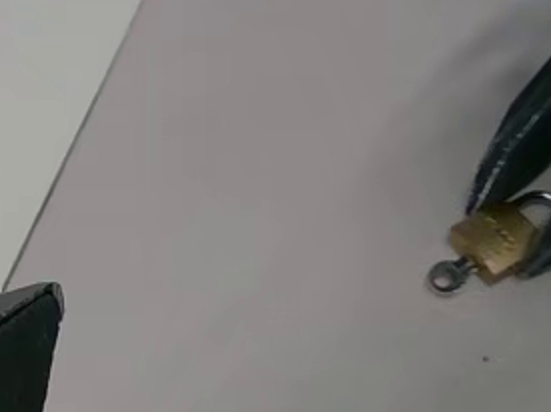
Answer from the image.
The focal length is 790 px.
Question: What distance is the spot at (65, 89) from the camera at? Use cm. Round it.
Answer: About 33 cm

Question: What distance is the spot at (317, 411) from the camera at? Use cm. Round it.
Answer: About 23 cm

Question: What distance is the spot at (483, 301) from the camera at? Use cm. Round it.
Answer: About 24 cm

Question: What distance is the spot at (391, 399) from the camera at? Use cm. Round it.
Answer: About 23 cm

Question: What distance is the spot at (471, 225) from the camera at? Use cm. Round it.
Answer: About 25 cm

